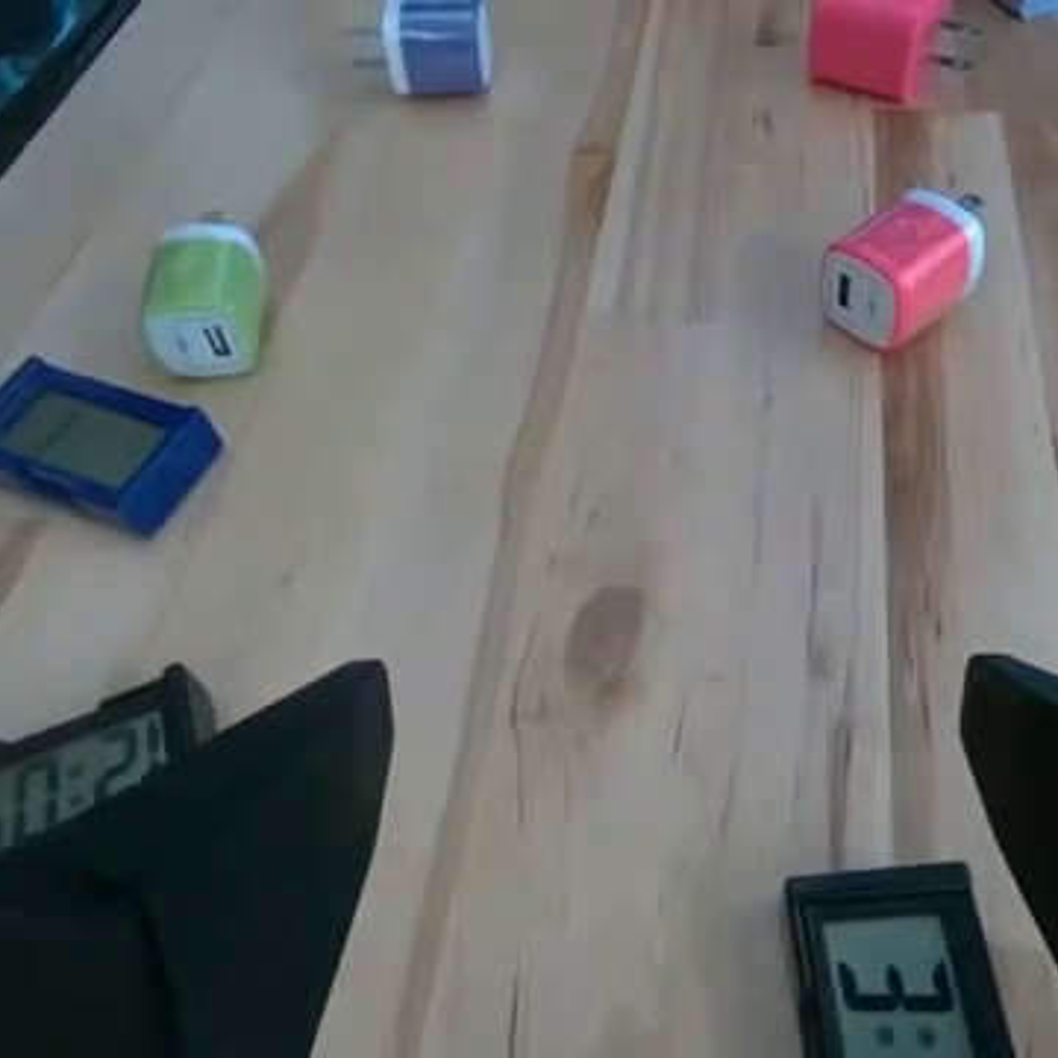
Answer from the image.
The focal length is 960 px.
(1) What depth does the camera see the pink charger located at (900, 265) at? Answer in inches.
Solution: 10.0 in from the camera.
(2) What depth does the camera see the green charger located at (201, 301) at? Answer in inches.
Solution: 10.4 in from the camera.
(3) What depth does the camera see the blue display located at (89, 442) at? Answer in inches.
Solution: 10.1 in from the camera.
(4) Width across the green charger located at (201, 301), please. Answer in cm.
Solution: Roughly 3.2 cm.
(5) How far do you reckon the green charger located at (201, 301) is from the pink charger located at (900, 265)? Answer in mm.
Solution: Straight line: 191 mm.
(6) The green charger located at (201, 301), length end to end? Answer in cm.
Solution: 4.7 cm or so.
